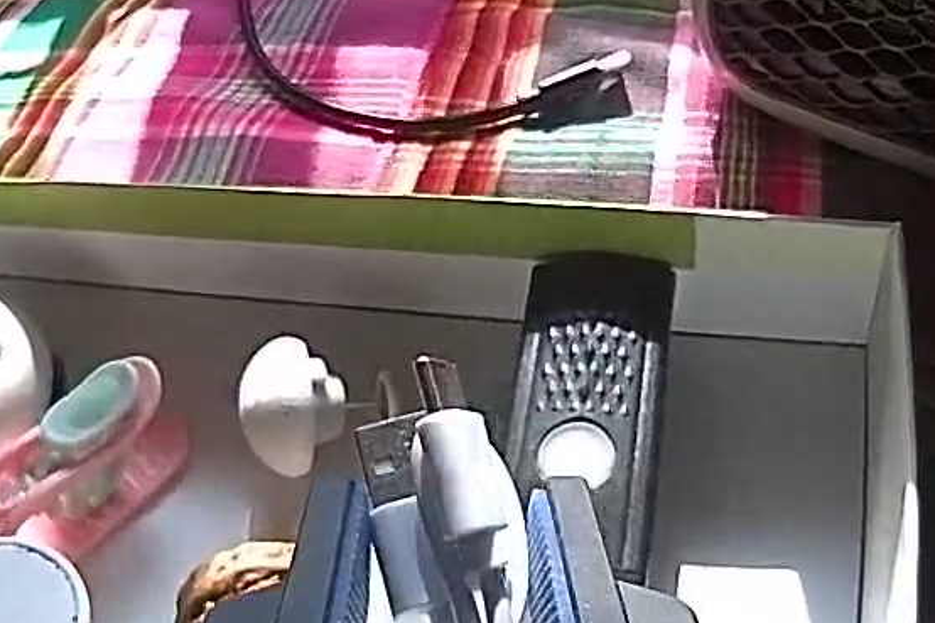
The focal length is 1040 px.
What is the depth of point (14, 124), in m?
0.30
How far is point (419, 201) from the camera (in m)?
0.20
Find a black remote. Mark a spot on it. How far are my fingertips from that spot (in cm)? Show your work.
Where the fingertips would meet: at (443, 535), depth: about 12.9 cm
Black remote: at (598, 308), depth: about 18.7 cm
Forward = object depth - fingertip depth = 18.7 - 12.9 = 5.8 cm
Right of the fingertips: about 2.9 cm
Down from the fingertips: about -2.6 cm
Distance = sqrt(forward^2 + right^2 + down^2) = sqrt(5.8^2 + 2.9^2 + (-2.6)^2) = 7.0 cm
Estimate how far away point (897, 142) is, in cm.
21.1
